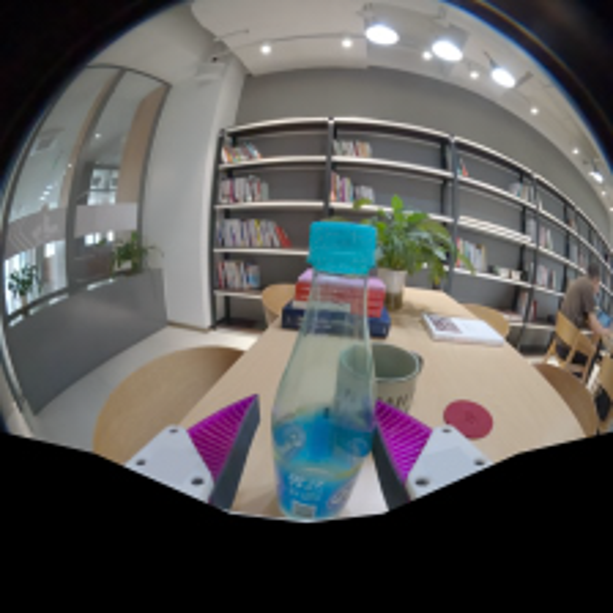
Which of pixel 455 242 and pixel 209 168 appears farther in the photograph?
pixel 209 168

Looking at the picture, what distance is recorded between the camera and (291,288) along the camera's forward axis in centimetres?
112.5

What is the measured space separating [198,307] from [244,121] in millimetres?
2097

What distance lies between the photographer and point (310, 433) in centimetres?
10.8

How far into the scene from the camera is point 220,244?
7.369 ft

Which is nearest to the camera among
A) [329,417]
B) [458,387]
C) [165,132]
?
[329,417]

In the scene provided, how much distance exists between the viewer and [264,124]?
5.544 feet

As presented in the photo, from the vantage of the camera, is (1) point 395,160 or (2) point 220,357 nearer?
(2) point 220,357

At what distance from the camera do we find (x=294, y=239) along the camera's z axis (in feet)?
7.280

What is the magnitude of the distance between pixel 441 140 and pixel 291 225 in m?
1.716

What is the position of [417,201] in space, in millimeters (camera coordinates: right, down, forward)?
(1005, -960, 1880)

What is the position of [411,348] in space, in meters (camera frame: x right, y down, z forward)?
(0.231, 0.096, 0.491)

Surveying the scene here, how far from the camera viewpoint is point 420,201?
1.875 meters

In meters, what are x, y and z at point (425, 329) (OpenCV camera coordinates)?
(0.325, 0.066, 0.603)

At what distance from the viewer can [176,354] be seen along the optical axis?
0.442 m

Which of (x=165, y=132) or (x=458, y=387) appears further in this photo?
(x=165, y=132)

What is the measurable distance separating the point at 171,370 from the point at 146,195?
8.476 feet

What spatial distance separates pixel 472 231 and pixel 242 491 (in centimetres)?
247.4

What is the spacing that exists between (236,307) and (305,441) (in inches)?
103.05

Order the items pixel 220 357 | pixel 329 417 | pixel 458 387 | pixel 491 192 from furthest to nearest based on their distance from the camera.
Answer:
pixel 491 192
pixel 220 357
pixel 458 387
pixel 329 417

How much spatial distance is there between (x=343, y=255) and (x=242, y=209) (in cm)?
242.8

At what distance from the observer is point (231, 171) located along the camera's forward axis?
2081mm

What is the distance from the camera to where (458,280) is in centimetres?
196.6
